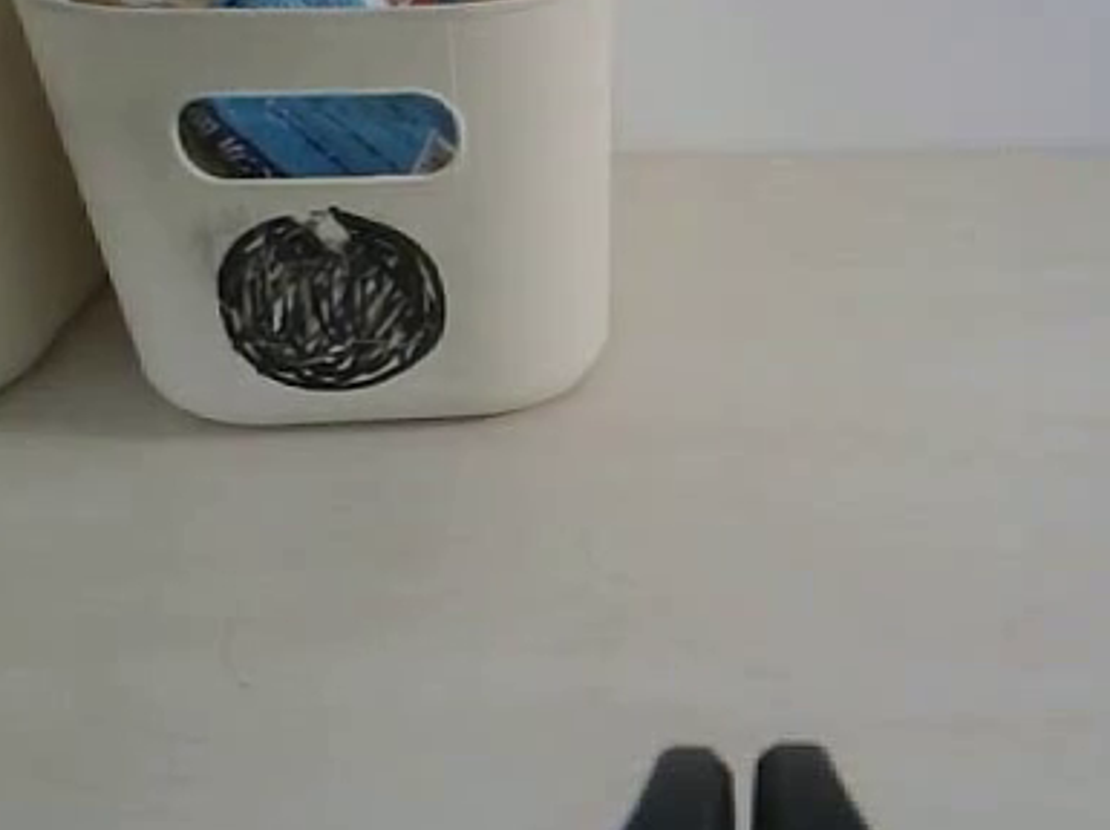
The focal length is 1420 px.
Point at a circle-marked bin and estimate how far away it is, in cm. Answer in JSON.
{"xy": [482, 252], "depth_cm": 43.5}
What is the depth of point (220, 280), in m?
0.430
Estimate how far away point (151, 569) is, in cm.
41.3
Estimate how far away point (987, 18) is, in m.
0.627
